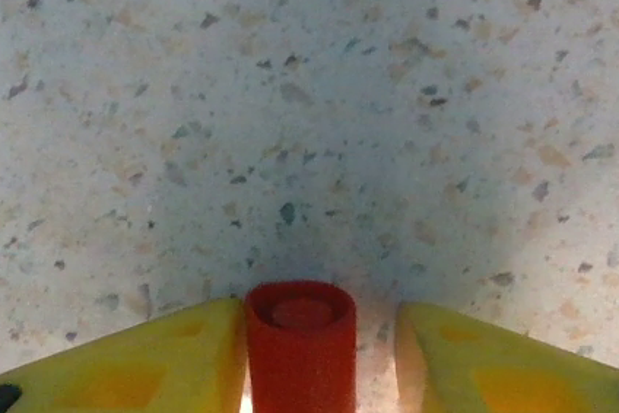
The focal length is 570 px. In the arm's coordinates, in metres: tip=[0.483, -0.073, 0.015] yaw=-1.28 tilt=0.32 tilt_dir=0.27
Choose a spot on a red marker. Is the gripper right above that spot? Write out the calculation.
Red marker: pixel (300, 321)
Where the gripper would land: (318, 332)
Error right in the image: about -0.004 m
Error up in the image: about 0.005 m
Image right, in the arm's axes = (cos(yaw), sin(yaw)) = (cos(-1.28), sin(-1.28)) = (0.287, -0.958)
Image up, in the arm's axes = (-sin(yaw), cos(yaw)) = (0.958, 0.287)
Move = error right * image right + error up * image up = -0.004 * (0.287, -0.958) + 0.005 * (0.958, 0.287) = (0.004, 0.005) m
Target = tip + move = (0.483, -0.073) + (0.004, 0.005) = (0.487, -0.068) m
Length of the move = sqrt(0.004^2 + 0.005^2) = 0.006 m
Lined up (within 0.02 m)? 0.006 < 0.02, so yes
